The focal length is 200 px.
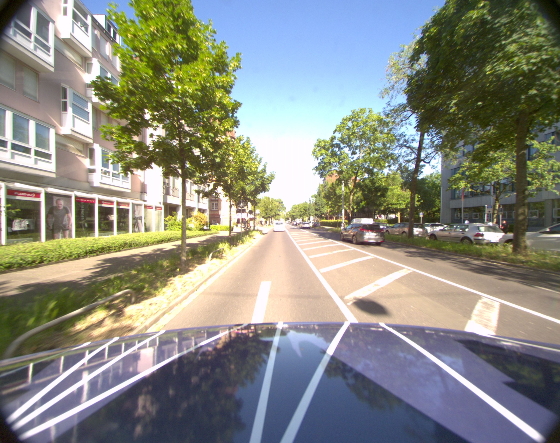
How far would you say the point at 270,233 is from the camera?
87.9 ft

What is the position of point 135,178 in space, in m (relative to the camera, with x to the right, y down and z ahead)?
(-12.95, -3.97, 17.44)

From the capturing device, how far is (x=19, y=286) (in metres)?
4.55

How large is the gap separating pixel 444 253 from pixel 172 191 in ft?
75.8

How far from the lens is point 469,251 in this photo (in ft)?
31.1

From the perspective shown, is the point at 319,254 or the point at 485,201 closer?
the point at 319,254

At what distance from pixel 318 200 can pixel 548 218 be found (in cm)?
3072

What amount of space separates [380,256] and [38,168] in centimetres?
1737

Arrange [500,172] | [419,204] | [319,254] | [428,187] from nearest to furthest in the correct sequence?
1. [319,254]
2. [500,172]
3. [419,204]
4. [428,187]

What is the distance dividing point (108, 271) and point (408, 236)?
637 inches

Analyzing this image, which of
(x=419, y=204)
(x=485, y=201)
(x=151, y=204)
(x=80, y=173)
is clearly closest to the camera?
(x=80, y=173)

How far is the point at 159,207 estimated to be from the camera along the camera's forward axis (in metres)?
17.9

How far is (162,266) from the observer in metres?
6.22

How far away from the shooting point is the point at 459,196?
37510mm

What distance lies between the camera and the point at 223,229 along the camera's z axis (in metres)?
26.9

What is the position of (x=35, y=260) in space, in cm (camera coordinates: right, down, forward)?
(-719, 106, 575)

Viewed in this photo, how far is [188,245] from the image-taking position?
12131 millimetres

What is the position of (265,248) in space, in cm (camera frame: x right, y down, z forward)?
(-98, 157, 1248)

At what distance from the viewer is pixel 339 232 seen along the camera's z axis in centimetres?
2725

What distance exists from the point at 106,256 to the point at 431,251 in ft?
50.3

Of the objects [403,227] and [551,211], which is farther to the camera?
[551,211]

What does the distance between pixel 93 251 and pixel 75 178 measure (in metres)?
8.59

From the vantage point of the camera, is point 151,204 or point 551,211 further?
point 551,211
